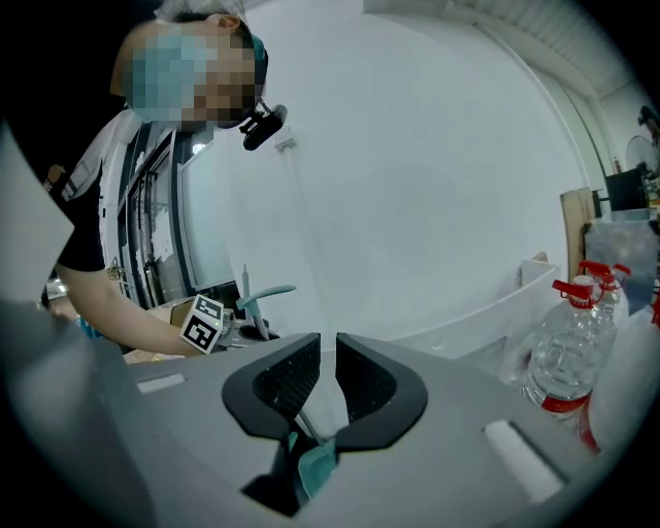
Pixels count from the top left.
> Estimate depth: the spot at pixel column 363, row 323.
1: 0.546 m
2: 0.305 m
3: 0.978 m
1
> Estimate depth: the spot at pixel column 197, row 302.
1: 0.127 m
2: 0.243 m
2
> Estimate depth: the spot at pixel column 391, row 350.
1: 0.050 m
2: 0.019 m
3: 0.079 m
4: 0.031 m
3
